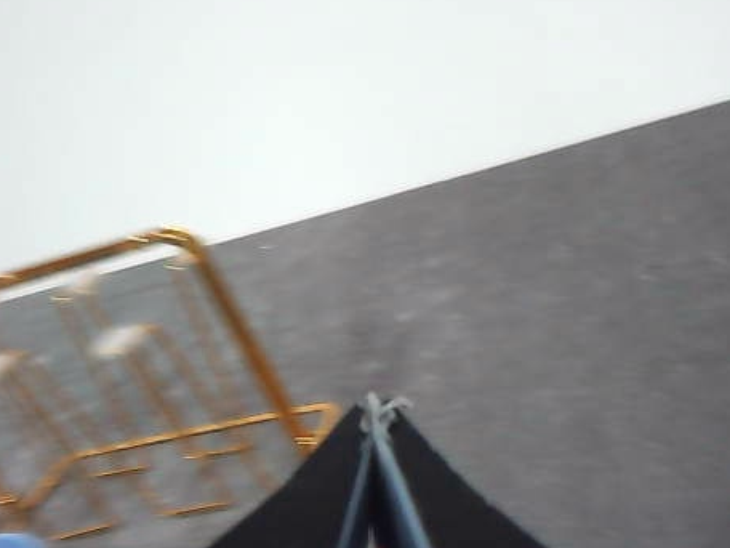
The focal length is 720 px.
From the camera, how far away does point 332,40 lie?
2.416ft

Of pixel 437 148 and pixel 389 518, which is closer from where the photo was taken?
pixel 389 518

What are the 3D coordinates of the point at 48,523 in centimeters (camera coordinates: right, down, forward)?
(-21.2, 16.7, 48.9)

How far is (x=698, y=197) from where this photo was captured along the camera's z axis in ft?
1.83

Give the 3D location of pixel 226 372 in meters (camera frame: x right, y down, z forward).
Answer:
(-0.112, 0.080, 0.587)

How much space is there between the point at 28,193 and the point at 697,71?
74.9 cm

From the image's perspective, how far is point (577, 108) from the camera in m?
0.73

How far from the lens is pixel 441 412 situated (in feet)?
1.46

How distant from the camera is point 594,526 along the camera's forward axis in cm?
33.4

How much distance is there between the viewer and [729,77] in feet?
2.30

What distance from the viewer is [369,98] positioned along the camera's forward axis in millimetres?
760

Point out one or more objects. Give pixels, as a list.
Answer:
- rack (96,364)

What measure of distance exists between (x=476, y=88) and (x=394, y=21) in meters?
0.11

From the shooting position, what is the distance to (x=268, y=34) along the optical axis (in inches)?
29.17

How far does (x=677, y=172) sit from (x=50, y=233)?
71.1 cm

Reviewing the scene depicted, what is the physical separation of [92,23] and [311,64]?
0.23 metres

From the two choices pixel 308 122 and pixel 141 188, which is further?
pixel 141 188

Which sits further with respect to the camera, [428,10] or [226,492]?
[428,10]
